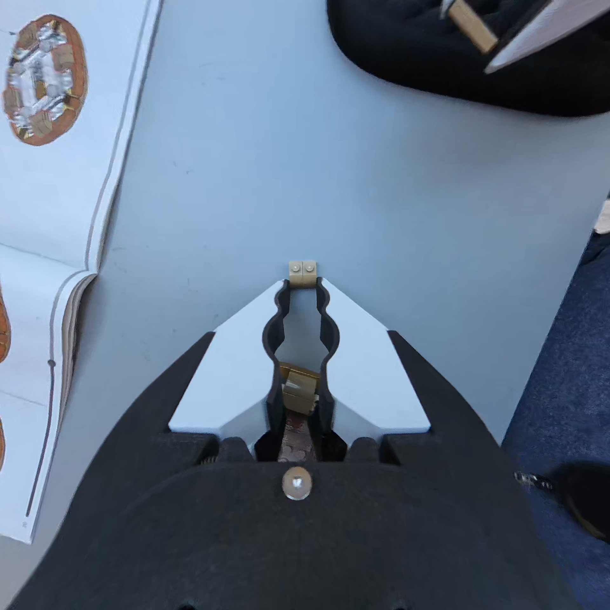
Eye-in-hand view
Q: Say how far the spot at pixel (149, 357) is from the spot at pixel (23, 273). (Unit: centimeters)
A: 8.3 centimeters
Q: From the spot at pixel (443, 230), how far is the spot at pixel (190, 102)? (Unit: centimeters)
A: 16.7 centimeters
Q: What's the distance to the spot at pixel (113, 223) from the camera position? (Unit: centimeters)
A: 15.8 centimeters
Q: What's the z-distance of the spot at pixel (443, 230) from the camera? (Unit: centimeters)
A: 15.0 centimeters
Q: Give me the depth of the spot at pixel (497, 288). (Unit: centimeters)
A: 15.1 centimeters
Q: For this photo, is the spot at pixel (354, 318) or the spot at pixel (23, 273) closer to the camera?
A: The spot at pixel (354, 318)
